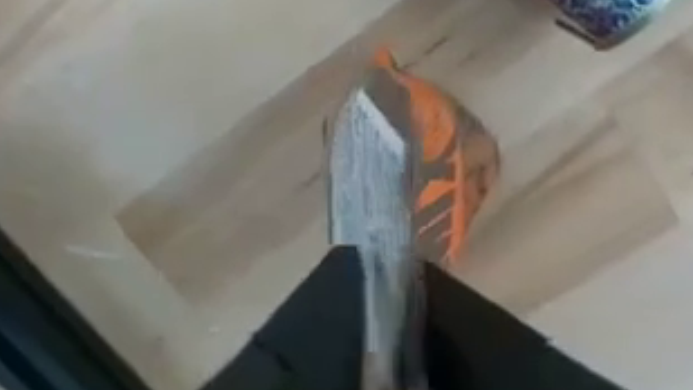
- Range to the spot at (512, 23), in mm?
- Measured from the camera, the spot at (512, 23) is 176 millimetres away.
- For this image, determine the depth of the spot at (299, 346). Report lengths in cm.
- The spot at (299, 346) appears at a camera distance of 7.4 centimetres.
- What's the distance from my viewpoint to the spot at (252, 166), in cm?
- The distance between the lens and the spot at (252, 166) is 19.3 centimetres.
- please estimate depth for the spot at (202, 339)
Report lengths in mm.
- Looking through the camera, the spot at (202, 339) is about 214 millimetres away.
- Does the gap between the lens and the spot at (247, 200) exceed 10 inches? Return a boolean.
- False
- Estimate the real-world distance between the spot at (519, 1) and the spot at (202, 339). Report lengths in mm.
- The direct distance between the spot at (519, 1) and the spot at (202, 339) works out to 129 millimetres.
